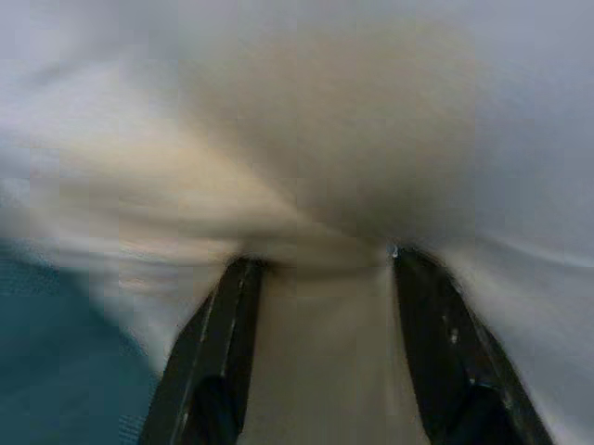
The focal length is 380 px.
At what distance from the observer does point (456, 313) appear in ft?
0.246

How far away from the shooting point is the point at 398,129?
0.072m

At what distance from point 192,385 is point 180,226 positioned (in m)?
0.037

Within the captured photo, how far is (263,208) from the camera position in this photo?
0.087m

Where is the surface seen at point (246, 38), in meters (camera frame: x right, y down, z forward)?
(-0.010, -0.034, 0.069)

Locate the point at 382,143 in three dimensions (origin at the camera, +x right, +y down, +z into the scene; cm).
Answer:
(1.6, -1.5, 7.4)

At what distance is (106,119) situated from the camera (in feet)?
0.263

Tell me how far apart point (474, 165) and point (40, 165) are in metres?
0.092

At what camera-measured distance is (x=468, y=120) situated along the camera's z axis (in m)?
0.069

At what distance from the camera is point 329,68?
0.068 meters

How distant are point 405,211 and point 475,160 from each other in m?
0.019

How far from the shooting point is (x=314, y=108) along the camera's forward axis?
72mm

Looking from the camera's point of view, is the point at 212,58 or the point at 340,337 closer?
the point at 212,58

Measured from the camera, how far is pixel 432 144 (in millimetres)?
73

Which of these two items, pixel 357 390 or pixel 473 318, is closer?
pixel 473 318

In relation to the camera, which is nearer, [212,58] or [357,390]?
[212,58]

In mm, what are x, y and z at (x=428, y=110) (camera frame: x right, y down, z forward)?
(23, -20, 69)

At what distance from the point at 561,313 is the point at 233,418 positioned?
0.073 meters

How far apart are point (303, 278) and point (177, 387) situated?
4.2 cm

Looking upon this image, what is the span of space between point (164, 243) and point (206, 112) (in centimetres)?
3.3

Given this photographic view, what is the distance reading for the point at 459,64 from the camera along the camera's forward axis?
0.065m
